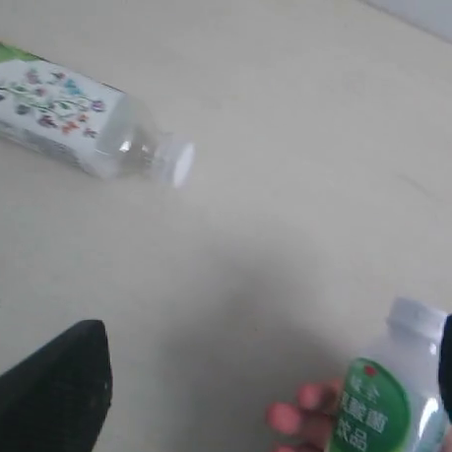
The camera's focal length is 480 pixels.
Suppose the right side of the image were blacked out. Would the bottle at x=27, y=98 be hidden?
No
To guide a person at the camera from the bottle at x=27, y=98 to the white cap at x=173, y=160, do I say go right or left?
Right
